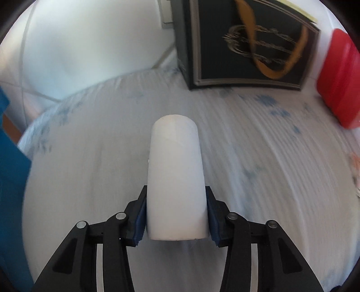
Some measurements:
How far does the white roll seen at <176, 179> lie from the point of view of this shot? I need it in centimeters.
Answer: around 9.7cm
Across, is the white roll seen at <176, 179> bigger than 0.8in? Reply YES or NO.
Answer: YES
